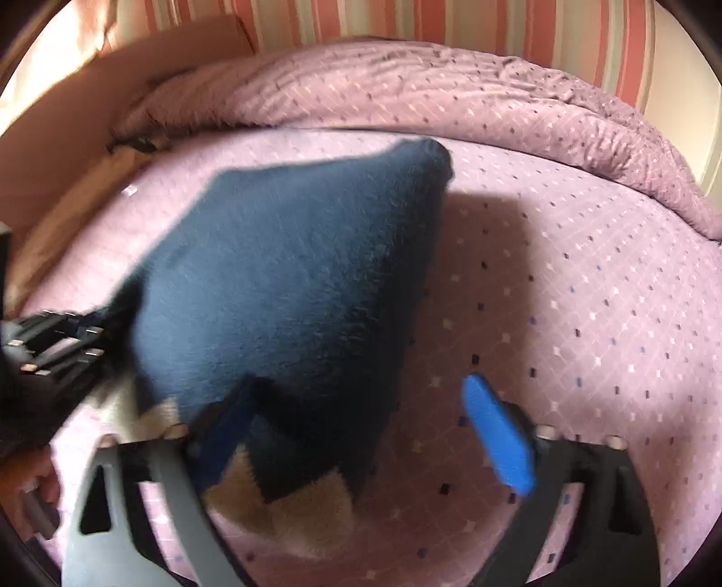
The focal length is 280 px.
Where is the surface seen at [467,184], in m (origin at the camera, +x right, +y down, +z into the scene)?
(0.144, -0.152, 0.335)

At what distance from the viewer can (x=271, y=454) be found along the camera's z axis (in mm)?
100

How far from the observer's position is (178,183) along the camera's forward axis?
1.433 feet

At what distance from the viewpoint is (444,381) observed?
0.19 m

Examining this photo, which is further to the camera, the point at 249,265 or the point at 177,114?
the point at 177,114

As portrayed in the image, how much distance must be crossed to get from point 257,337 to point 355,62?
59.3 cm

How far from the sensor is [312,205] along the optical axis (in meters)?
0.18

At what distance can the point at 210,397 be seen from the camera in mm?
114

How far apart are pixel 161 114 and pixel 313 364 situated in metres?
0.94

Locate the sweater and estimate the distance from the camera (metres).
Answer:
[293,280], 0.145 metres

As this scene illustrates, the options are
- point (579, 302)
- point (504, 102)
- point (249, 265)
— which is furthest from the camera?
point (504, 102)

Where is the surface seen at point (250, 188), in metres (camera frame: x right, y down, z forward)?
(-0.100, -0.098, 0.221)

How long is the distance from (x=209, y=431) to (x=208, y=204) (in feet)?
0.72

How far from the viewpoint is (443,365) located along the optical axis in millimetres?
200

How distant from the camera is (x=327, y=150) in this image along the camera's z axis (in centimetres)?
42.1

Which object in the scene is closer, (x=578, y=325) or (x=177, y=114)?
(x=578, y=325)

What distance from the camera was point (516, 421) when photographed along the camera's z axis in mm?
71

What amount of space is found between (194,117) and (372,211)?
0.73 meters
